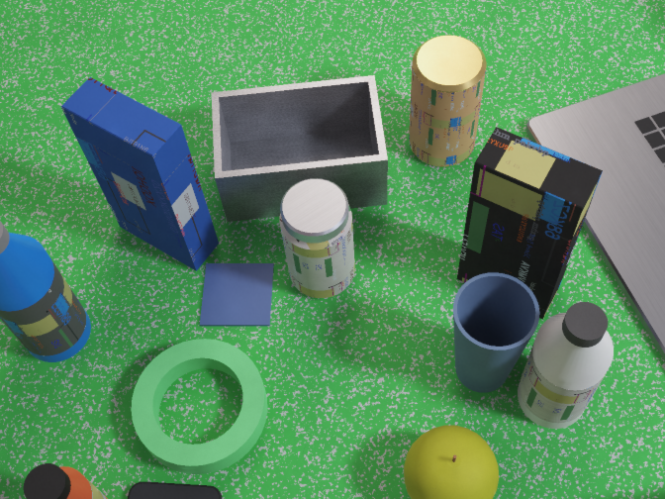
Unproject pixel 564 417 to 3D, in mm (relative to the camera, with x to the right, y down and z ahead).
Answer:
(188, 136, 724)

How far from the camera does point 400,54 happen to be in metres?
0.960

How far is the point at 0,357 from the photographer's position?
2.646 ft

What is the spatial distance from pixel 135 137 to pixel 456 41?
305 mm

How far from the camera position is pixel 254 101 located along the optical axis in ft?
2.814

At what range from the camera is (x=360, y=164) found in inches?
31.69

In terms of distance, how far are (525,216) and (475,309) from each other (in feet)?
0.309

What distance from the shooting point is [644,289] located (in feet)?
2.609

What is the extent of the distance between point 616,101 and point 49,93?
0.590 metres

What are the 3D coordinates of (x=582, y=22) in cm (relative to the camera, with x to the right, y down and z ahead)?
(27.2, -24.7, 97.1)

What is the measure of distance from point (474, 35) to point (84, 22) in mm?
433

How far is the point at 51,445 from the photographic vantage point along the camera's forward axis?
0.764 m

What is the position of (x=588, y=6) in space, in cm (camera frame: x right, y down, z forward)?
(28.2, -26.7, 98.2)

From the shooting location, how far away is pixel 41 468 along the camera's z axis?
64.6cm

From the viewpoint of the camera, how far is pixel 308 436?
2.482 ft

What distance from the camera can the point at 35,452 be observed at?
0.761 m

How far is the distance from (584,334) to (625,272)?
20.1cm

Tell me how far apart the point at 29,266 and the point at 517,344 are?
0.377 m
